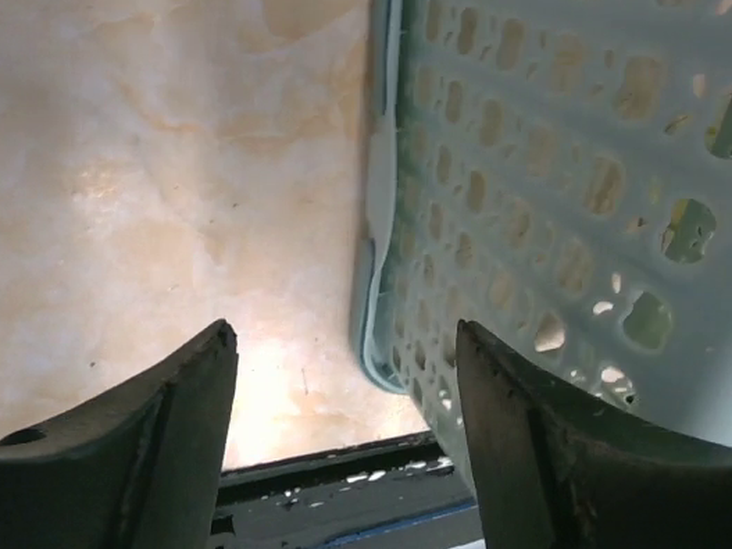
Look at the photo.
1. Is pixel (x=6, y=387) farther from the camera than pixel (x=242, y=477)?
no
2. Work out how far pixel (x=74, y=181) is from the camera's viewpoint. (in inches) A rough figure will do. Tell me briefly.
Roughly 7 inches from the viewpoint.
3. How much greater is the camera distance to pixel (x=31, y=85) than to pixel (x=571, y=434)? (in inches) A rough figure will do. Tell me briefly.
4 inches behind.
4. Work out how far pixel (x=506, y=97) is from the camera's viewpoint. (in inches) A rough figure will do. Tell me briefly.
6 inches or so.
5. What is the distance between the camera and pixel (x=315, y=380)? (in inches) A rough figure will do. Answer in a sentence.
Pixel (x=315, y=380) sits about 12 inches away.
